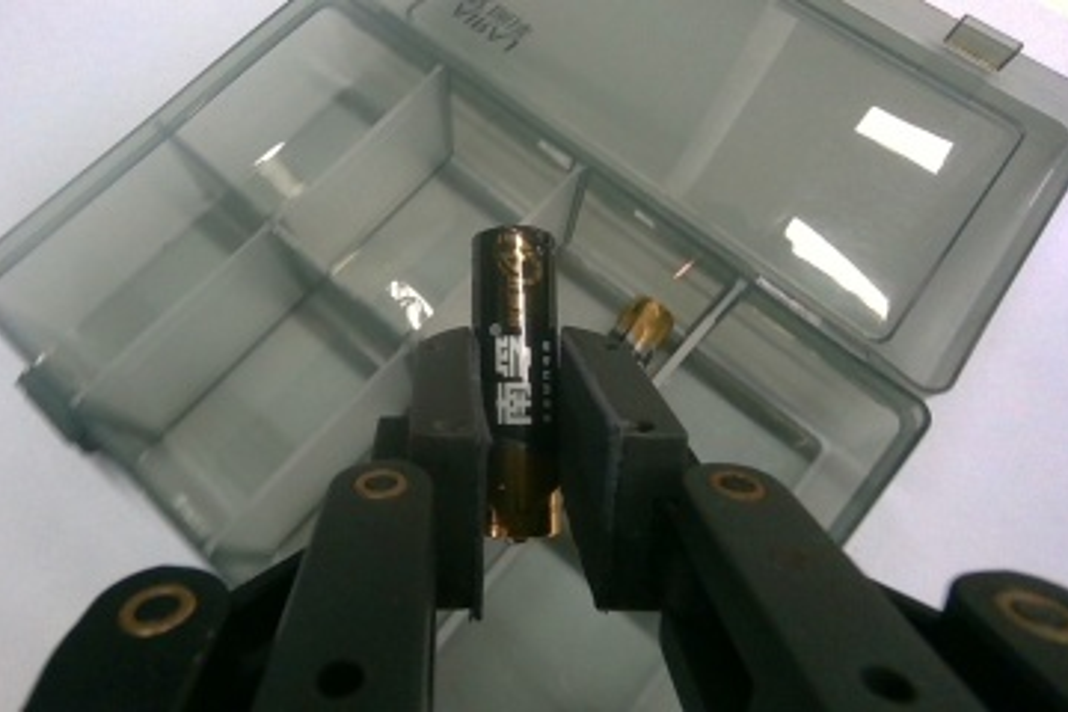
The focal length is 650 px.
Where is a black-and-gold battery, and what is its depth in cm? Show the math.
Position in the image: (514, 280)
Edge pixels: (513, 226), (518, 538)
Size in the image = sqrt((518 - 513)^2 + (538 - 226)^2) = 312 px
Physical size: about 4.6 cm
Distance = focal length * physical size / size in the image = 650 * 4.6 / 312 = 9.6 cm
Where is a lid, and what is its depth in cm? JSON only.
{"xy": [829, 126], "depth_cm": 20.4}
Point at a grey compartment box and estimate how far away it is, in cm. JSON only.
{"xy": [787, 164], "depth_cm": 20.0}
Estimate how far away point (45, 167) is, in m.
0.218
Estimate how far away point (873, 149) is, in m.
0.200
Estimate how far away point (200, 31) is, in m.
0.234
